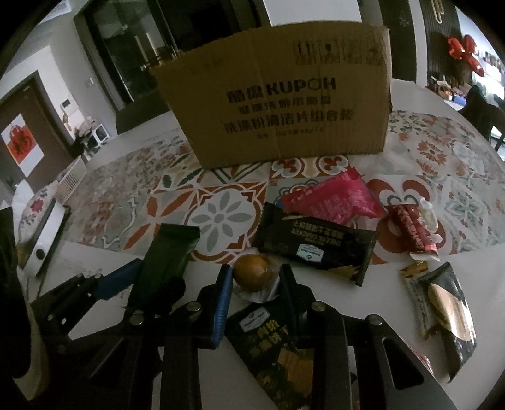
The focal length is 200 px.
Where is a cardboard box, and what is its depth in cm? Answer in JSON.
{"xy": [304, 89], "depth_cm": 14.5}
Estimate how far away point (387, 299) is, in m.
0.104
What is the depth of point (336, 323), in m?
0.063
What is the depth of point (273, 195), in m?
0.191
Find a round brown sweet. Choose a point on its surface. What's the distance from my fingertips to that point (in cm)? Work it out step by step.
Where the fingertips would meet: at (257, 270), depth ≈ 12.9 cm
Round brown sweet: at (251, 272), depth ≈ 11.7 cm
Forward = object depth - fingertip depth = 11.7 - 12.9 = -1.2 cm
Right of the fingertips ≈ -0.4 cm
Down from the fingertips ≈ -0.2 cm
Distance = √(forward² + right² + down²) = √((-1.2)² + (-0.4)² + (-0.2)²) = 1.3 cm
